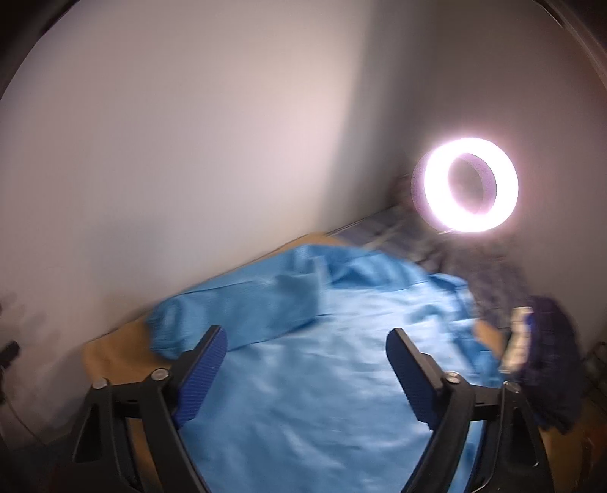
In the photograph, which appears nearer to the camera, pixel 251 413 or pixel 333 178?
pixel 251 413

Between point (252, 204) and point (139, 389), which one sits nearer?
point (139, 389)

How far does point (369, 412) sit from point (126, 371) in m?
0.416

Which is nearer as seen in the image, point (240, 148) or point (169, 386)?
point (169, 386)

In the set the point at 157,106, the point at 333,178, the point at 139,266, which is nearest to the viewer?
the point at 157,106

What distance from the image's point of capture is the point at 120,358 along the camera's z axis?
29.8 centimetres

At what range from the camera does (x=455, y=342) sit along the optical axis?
42.8 centimetres

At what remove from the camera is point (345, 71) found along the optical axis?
471 millimetres

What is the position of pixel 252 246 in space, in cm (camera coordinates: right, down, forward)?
(-12.8, -3.2, 55.3)

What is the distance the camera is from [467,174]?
0.568 meters

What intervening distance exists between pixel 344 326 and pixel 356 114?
2.003 ft

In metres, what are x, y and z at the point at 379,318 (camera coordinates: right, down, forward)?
(0.159, 0.126, 0.469)

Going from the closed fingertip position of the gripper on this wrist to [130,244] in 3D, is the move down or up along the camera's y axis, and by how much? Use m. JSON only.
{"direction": "up", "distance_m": 0.061}

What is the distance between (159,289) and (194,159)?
250 millimetres

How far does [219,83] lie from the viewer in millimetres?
274

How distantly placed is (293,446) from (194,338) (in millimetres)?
242

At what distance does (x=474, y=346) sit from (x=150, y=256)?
2.296 feet

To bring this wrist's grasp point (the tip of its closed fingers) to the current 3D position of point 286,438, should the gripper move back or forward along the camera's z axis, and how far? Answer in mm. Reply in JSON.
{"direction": "forward", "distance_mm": 131}

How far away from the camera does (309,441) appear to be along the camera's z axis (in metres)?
0.260

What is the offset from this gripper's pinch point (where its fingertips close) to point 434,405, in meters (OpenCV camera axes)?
(0.048, 0.019, -0.064)

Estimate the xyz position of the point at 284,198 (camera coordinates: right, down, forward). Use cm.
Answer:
(-5.2, -15.2, 56.2)

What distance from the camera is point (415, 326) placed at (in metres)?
0.457

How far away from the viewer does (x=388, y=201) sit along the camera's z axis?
4.029 feet

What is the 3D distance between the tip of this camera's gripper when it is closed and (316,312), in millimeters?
329

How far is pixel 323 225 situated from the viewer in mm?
783

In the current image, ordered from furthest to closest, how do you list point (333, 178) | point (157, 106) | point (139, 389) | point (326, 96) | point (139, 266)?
1. point (333, 178)
2. point (326, 96)
3. point (139, 266)
4. point (157, 106)
5. point (139, 389)

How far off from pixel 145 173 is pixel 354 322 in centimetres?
46.5
